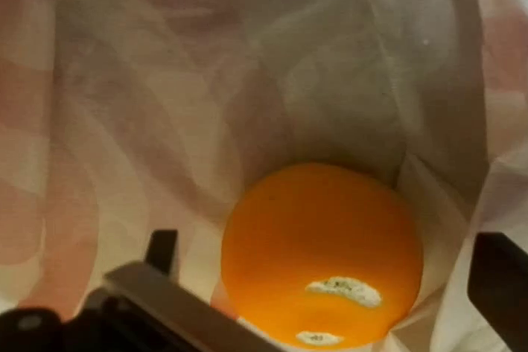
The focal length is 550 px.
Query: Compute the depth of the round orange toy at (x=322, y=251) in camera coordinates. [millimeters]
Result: 158
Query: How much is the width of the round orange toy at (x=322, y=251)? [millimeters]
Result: 61
